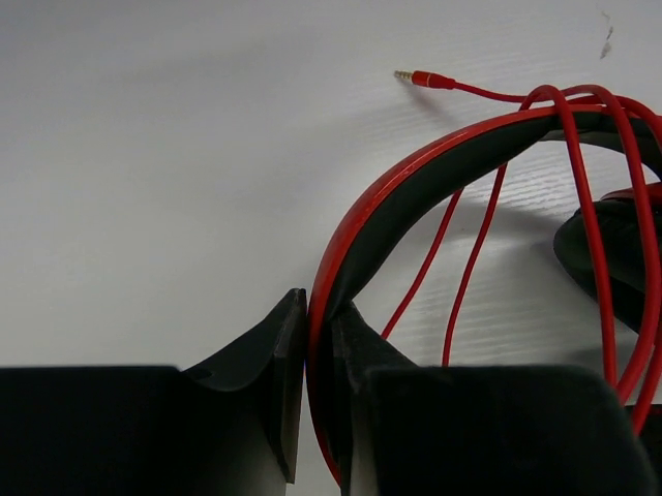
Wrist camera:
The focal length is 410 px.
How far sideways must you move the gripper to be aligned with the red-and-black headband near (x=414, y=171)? It comes to 2.8 cm right.
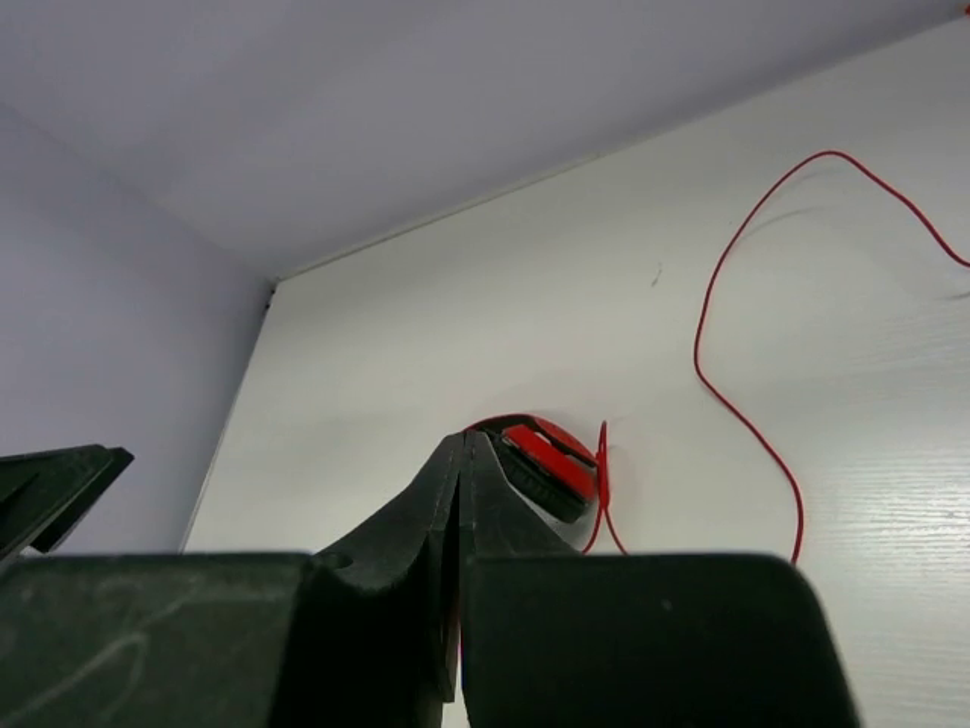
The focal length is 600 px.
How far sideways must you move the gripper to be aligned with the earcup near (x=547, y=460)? It comes to 4.8 cm right.
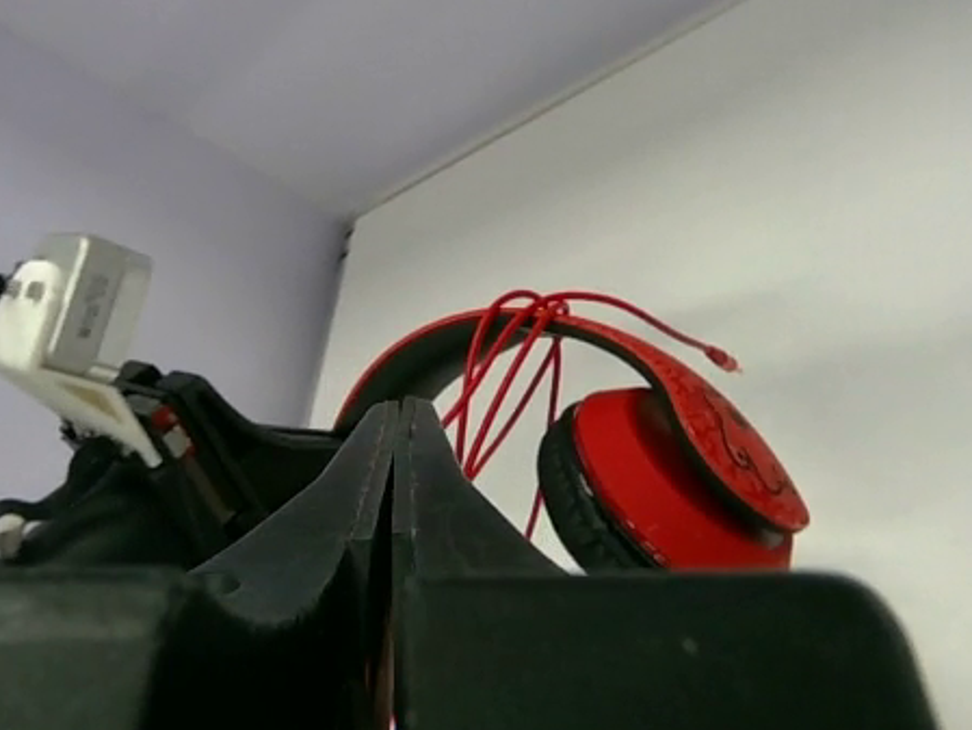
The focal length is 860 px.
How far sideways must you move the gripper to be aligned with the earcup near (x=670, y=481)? It comes to 7.5 cm right.
